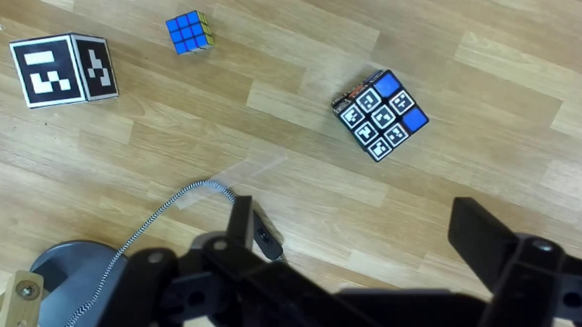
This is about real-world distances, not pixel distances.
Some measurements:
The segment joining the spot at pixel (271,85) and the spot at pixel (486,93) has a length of 202mm.
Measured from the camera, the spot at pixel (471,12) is 326mm away.
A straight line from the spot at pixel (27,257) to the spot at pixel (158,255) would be 397mm long.
